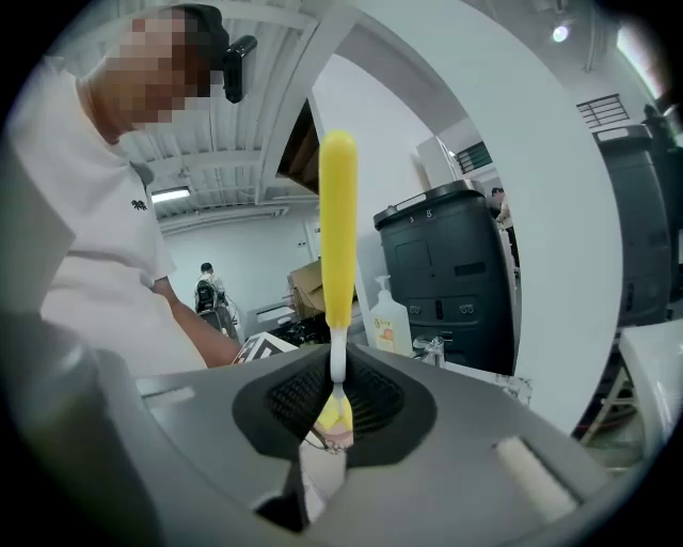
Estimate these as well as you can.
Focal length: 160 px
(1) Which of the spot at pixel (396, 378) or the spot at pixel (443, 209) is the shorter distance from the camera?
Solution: The spot at pixel (396, 378).
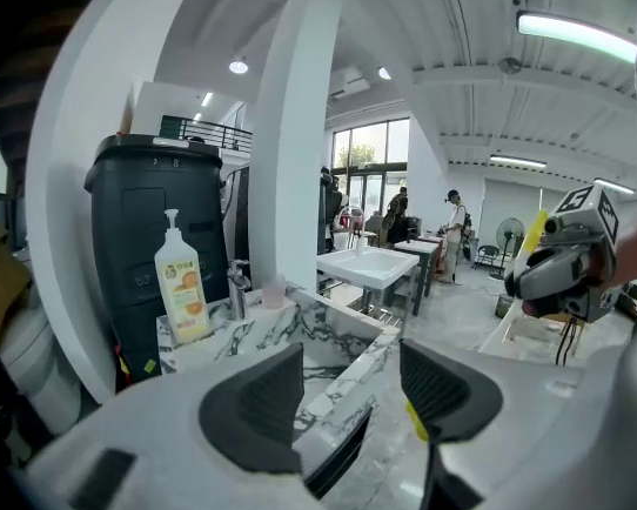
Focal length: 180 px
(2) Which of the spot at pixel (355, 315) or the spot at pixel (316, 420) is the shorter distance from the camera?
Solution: The spot at pixel (316, 420).
